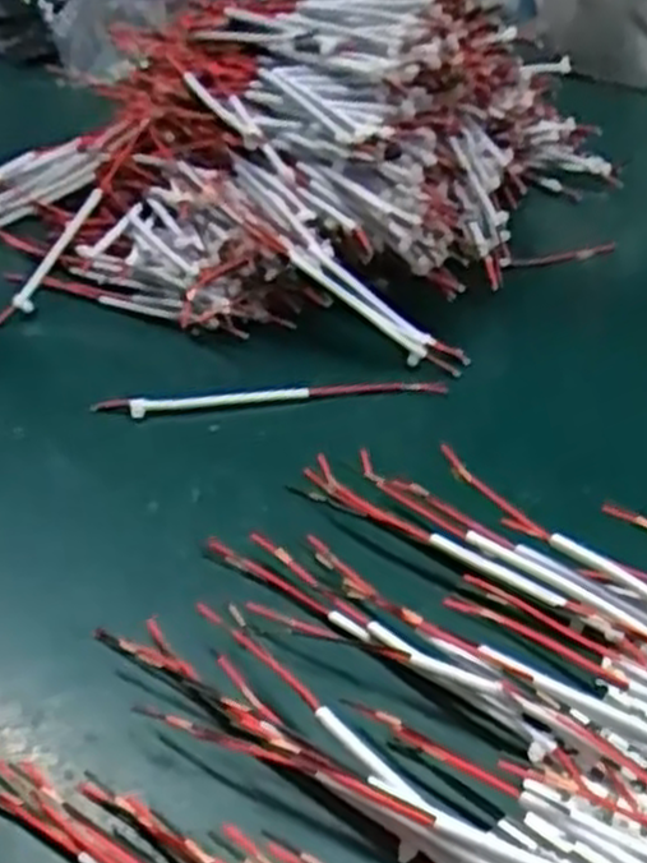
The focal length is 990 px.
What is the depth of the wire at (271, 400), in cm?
43.4
